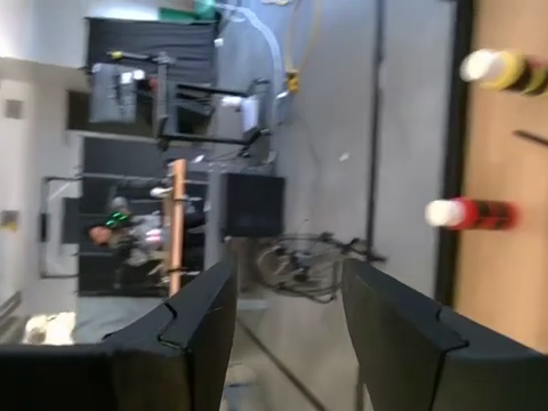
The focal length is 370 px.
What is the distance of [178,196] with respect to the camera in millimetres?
2830

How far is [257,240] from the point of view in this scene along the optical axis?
10.606ft

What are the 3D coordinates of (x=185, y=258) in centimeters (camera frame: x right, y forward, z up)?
(-75.6, 309.6, -45.1)

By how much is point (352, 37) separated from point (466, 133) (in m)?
1.949

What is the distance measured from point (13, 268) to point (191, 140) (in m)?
2.393

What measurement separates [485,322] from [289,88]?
270.4cm

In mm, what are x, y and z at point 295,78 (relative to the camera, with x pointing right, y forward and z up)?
(157, 2875, 983)

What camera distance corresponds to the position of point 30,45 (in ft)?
12.847

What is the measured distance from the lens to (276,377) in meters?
2.957

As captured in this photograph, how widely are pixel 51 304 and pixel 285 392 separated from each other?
2.637 meters

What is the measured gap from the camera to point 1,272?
11.936ft

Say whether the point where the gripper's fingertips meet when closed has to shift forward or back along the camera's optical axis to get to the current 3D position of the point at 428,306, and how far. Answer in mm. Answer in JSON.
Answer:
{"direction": "back", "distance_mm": 35}

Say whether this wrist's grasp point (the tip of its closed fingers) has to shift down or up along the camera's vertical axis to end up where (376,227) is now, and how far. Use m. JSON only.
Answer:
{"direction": "down", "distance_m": 0.095}

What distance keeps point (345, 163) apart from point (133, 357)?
7.298 feet

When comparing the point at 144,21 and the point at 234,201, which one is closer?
the point at 234,201

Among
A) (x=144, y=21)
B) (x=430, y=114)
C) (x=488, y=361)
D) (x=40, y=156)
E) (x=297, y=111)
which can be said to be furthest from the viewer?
(x=144, y=21)

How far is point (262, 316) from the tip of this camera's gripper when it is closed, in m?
3.350

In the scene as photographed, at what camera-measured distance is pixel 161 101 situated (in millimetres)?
2920

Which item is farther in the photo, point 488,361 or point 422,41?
point 422,41

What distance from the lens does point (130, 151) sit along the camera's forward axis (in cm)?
392.2

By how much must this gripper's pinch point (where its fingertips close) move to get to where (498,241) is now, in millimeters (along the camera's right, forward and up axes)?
(250, 321, -21)

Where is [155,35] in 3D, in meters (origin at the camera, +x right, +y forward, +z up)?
(-1.548, 4.738, 2.210)

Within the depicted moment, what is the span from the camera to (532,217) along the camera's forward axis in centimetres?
39.9

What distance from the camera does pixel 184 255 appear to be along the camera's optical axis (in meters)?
3.096

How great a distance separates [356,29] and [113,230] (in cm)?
263.2

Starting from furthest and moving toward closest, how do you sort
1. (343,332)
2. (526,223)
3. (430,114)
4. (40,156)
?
(40,156)
(343,332)
(430,114)
(526,223)
